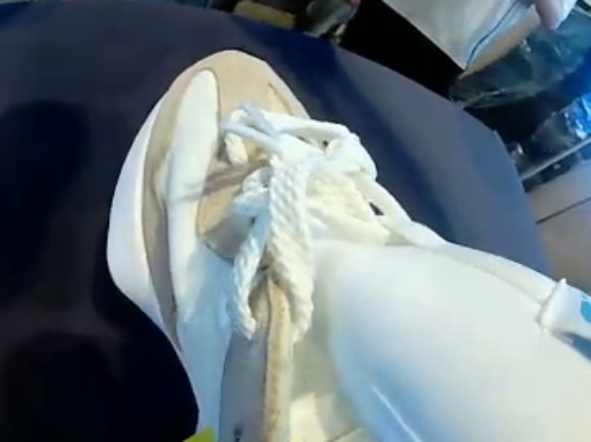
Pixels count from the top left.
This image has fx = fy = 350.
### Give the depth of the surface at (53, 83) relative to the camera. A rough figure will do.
Close to 235 millimetres.

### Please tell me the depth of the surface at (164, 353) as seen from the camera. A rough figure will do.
Around 190 millimetres.

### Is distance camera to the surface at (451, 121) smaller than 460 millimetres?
no

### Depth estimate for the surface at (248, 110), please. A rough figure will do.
I'd say 111 millimetres.

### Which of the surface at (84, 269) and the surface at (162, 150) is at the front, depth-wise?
That would be the surface at (162, 150).

